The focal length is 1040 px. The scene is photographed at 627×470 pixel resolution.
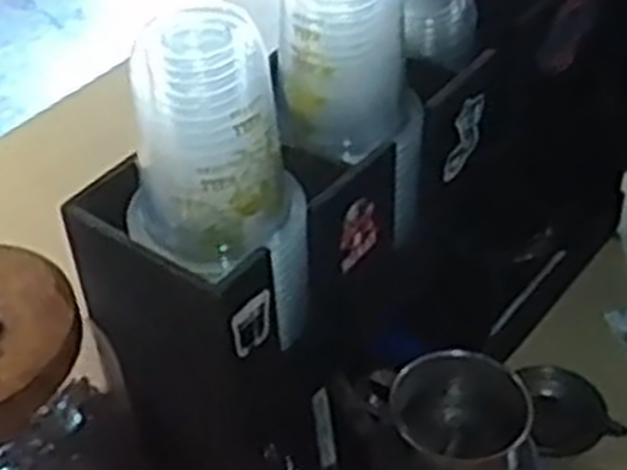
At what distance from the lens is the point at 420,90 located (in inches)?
24.09

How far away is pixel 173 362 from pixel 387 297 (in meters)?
0.20

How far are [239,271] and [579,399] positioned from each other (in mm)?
322

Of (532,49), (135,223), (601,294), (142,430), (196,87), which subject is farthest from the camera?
(601,294)

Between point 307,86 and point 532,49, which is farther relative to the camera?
point 532,49

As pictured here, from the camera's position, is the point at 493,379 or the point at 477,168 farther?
the point at 477,168

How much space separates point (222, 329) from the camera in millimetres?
500

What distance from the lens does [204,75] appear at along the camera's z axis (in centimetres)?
47.9

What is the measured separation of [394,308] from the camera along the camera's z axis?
70.0 cm

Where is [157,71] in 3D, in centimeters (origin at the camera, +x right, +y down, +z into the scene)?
(-7.2, -7.5, 47.9)

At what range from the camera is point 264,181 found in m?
0.51

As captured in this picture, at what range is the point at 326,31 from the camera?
54.5 centimetres

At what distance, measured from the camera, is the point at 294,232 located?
547 millimetres

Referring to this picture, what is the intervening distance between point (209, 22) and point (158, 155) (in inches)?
2.68

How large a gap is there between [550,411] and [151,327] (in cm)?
31.0

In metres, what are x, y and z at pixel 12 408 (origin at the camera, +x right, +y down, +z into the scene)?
(-0.142, 0.082, 0.481)

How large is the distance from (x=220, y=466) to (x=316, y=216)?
6.37 inches

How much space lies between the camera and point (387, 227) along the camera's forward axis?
1.935 ft

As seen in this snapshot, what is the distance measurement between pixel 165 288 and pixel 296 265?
0.08 meters

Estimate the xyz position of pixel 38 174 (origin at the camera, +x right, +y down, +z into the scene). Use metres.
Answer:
(-0.236, -0.052, 0.885)

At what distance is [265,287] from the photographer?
1.690ft

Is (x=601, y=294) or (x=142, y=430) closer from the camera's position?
(x=142, y=430)

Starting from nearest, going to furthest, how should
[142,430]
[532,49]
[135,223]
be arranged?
[135,223] → [142,430] → [532,49]
